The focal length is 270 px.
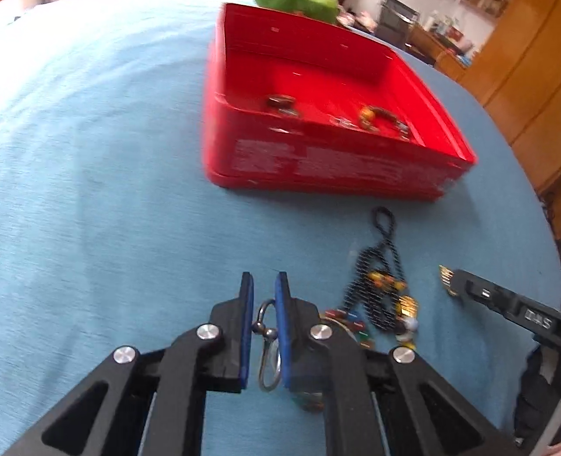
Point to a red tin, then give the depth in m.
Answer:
(332,165), 0.169 m

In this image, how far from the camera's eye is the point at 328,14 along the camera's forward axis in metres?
0.382

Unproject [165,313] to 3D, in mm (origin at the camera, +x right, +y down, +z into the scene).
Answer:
(-63, 48, 133)

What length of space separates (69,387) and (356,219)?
23.0cm

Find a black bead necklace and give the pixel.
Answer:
(376,275)

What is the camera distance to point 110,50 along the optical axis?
0.750 feet

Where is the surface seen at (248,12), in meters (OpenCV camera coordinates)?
(-0.033, -0.250, 0.238)

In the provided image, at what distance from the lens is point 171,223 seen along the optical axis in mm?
159

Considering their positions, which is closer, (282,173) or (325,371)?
(325,371)

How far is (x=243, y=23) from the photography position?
24.9cm

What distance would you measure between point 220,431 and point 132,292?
9.2cm

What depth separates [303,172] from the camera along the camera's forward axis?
0.564ft

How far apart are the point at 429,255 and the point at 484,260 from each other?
0.363 feet

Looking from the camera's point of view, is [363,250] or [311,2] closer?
[363,250]

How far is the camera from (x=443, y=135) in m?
0.249

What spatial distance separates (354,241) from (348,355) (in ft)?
0.444

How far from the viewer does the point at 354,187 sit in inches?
7.71

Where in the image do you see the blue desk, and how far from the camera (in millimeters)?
(65, 191), 141 millimeters

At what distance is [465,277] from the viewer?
18.9cm

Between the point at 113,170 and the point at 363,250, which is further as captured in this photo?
the point at 363,250

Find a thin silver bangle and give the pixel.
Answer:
[269,349]
